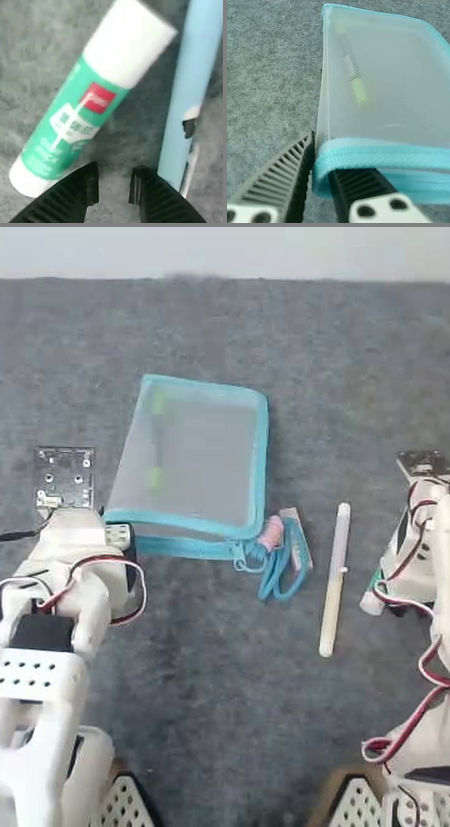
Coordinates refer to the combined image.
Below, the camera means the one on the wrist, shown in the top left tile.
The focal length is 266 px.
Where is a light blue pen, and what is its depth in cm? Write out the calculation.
Position in the image: (194, 88)
Endpoints: (173, 84), (205, 91)
Size in the image = √((205 − 173)² + (91 − 84)²) = 33 px
True size ≈ 1.1 cm
Depth = focal length × true size / size in the image = 266 × 1.1 / 33 = 8.9 cm
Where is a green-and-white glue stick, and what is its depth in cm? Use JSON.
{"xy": [93, 94], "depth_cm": 8.1}
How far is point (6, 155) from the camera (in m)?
0.12
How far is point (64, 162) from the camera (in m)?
0.10
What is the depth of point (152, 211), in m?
0.10
